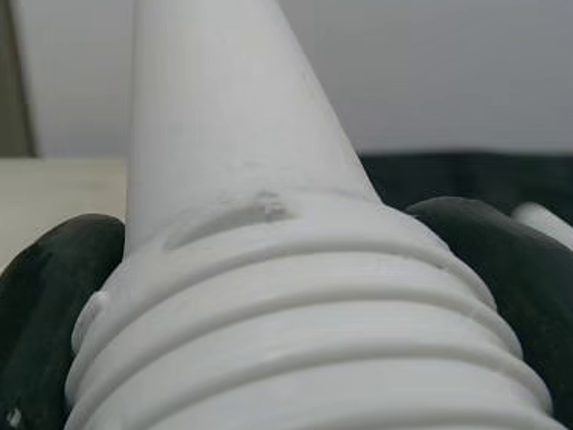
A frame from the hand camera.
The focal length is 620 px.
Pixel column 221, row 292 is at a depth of 6 cm.
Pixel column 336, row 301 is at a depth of 6 cm.
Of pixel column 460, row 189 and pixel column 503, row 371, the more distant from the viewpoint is pixel column 460, row 189.
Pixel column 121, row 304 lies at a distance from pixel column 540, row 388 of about 4 cm.
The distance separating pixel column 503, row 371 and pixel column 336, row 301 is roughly 2 cm.
